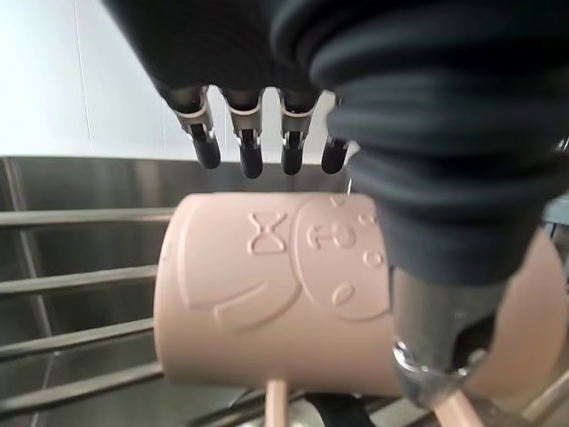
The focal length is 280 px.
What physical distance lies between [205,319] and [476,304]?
69 millimetres

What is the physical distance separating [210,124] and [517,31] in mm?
130

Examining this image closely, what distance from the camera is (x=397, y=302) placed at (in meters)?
0.073

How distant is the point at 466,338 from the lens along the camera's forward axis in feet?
0.222

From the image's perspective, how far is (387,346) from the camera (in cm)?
8.1

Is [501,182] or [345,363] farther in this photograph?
[345,363]

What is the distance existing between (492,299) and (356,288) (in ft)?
0.107

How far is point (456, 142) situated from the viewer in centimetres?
4.7

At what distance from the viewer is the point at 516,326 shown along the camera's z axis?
79mm

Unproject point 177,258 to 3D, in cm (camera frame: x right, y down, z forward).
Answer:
(-3.3, 0.8, 8.3)

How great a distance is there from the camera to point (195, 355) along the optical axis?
0.267ft

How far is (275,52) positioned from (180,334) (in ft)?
0.254

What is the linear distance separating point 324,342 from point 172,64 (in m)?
0.091

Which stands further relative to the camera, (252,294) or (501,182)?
(252,294)

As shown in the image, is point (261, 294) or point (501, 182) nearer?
point (501, 182)

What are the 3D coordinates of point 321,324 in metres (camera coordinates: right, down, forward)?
(0.010, 0.027, 0.080)

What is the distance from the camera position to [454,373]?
7.1 cm

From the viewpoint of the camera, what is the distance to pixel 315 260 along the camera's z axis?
0.274 ft

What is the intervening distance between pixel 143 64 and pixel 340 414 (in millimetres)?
126

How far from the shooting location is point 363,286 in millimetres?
82

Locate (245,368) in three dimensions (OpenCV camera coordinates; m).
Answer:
(-0.013, 0.042, 0.084)
